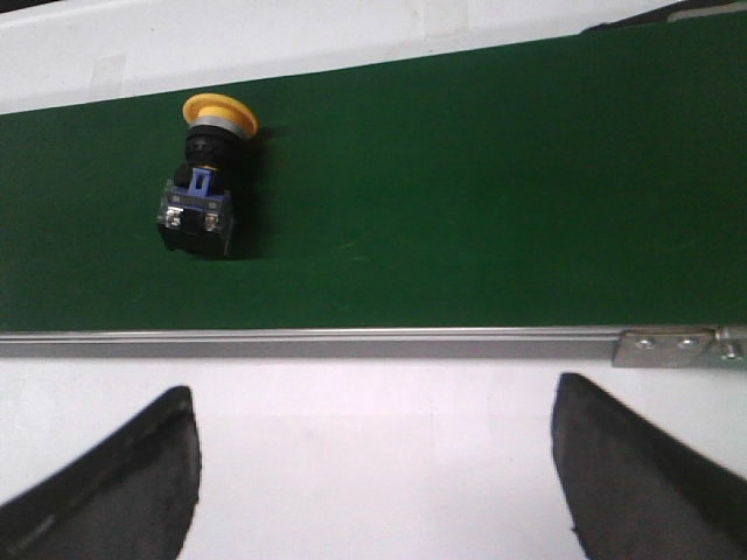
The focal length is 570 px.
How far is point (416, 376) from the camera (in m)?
0.325
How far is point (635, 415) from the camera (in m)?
0.094
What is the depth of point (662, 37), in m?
0.277
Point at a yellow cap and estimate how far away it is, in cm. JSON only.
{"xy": [203, 104], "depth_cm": 29.2}
